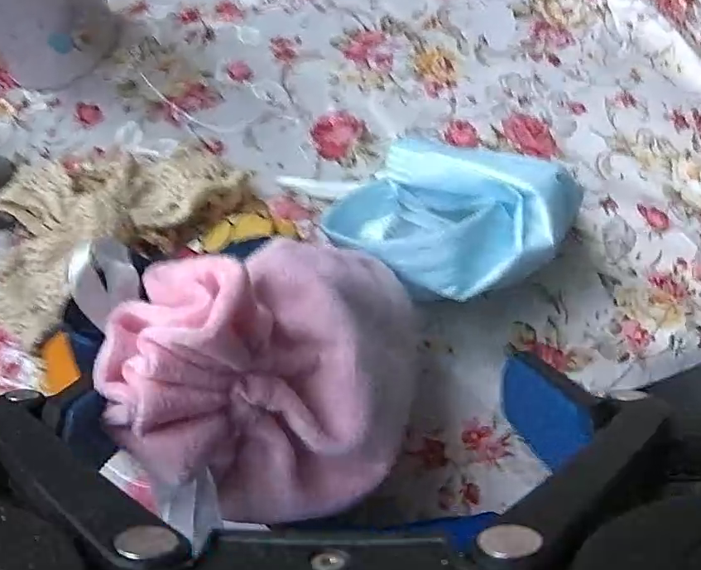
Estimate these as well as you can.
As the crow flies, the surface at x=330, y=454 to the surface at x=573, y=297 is 0.137 m.
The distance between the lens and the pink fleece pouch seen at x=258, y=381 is 0.124 m.
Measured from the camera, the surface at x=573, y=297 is 0.227 m away.
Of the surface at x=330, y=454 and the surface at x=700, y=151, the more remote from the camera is the surface at x=700, y=151.
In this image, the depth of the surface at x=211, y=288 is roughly 0.128 m.
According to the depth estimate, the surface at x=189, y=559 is 0.062 m from the camera.
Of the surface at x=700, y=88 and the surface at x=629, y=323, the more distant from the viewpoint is the surface at x=700, y=88.
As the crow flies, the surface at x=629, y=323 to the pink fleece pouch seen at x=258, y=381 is 0.159 m.
